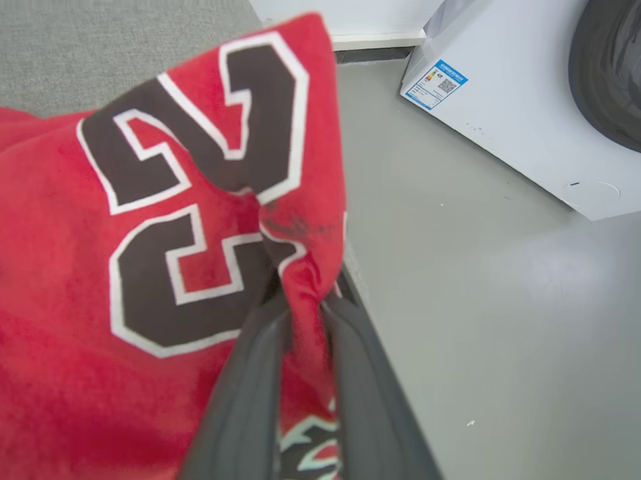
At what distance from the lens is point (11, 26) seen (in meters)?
0.15

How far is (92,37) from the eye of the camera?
170 millimetres

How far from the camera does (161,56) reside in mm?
184

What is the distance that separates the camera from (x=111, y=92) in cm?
16.5

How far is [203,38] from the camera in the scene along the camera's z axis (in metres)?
0.20

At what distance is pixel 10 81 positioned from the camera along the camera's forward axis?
0.477 ft

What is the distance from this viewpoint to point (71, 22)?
16.7 centimetres

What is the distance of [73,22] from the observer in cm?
16.8

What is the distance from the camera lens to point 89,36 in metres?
0.17
